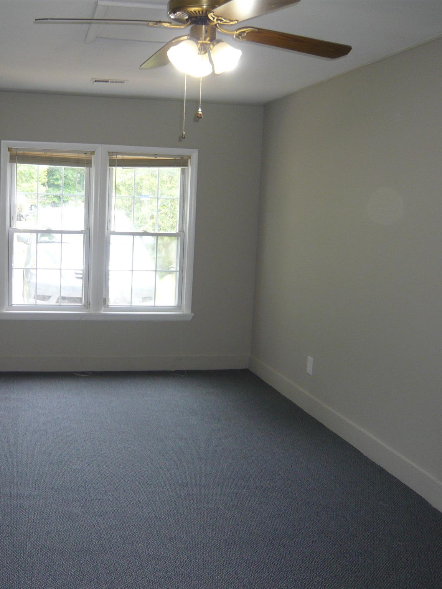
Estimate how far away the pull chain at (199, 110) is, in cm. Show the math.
Endpoints: (202, 77), (196, 121)
Physical size ≈ 16.4 cm
Size in pixels = √((202 - 196)² + (121 - 77)²) = 44 px
Focal length ≈ 640 px
Distance = focal length · physical size / size in pixels = 640 · 16.4 / 44 = 238.5 cm
